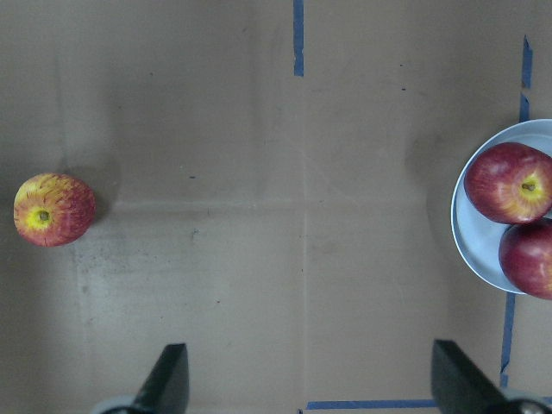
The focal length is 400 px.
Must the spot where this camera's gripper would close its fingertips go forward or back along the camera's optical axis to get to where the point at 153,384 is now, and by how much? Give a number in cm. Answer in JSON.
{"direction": "back", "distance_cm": 4.3}

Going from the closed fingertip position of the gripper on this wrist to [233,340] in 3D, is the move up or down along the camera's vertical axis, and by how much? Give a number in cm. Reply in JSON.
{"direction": "down", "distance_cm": 9.3}

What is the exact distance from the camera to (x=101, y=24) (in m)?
0.405

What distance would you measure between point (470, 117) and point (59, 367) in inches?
20.93

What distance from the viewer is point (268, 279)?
1.454 feet

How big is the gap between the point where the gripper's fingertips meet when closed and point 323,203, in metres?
0.280

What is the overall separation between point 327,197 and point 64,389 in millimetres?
375

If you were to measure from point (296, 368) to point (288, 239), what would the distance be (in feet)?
0.496

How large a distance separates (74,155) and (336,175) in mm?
279

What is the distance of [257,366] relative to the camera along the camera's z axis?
0.457m

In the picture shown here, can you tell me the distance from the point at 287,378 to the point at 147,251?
214 millimetres

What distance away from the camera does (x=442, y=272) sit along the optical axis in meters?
0.442

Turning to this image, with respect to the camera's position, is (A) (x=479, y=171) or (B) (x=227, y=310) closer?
(A) (x=479, y=171)

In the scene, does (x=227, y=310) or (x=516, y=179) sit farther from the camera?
(x=227, y=310)

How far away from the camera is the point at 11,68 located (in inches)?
16.19

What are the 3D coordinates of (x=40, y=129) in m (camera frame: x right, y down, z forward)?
(-0.249, -0.081, 0.421)

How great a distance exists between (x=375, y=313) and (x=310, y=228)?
4.76 inches

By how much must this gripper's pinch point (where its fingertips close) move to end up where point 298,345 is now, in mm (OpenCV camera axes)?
(12, 99, 294)

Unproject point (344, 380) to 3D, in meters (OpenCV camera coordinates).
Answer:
(0.077, 0.199, 0.460)

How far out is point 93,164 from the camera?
1.397ft

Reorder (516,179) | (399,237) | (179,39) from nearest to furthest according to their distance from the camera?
(516,179), (179,39), (399,237)

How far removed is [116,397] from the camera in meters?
0.463

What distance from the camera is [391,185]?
428 millimetres

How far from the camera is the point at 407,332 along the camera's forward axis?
452 mm

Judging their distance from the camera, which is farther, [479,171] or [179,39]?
[179,39]

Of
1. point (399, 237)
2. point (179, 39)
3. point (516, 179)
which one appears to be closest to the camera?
point (516, 179)

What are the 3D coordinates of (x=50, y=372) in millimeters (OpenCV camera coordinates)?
(-261, 190, 459)
